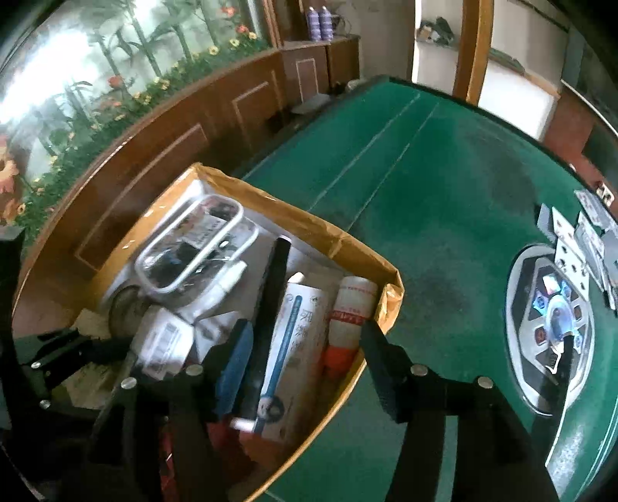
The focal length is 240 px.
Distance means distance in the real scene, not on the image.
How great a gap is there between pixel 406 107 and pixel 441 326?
0.37m

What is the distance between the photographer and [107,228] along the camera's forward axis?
2.008 ft

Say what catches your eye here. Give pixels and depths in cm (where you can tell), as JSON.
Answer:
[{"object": "control panel", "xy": [552, 321]}, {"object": "green table", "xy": [425, 193], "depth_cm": 23.0}, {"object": "red cap", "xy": [339, 360], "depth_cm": 14.3}, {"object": "toothpaste box", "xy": [297, 340], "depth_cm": 14.8}]

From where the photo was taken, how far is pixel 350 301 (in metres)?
0.15

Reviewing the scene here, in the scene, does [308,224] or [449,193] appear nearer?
[308,224]

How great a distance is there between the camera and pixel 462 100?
1.134 feet

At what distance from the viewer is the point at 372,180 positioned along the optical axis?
0.806 feet

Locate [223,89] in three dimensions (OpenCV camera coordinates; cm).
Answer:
(-33.8, -69.8, 73.7)

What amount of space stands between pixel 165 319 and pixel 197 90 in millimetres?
904

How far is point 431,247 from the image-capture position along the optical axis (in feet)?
0.65

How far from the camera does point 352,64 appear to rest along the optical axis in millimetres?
1093

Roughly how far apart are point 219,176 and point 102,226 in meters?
0.74

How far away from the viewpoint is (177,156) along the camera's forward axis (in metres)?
0.75

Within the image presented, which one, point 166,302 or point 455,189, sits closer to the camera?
point 166,302

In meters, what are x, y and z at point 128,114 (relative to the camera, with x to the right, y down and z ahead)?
(-0.595, -0.487, 0.509)

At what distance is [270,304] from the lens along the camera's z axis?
0.16 meters

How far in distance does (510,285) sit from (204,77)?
1.06 metres

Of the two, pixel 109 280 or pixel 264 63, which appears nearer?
pixel 109 280
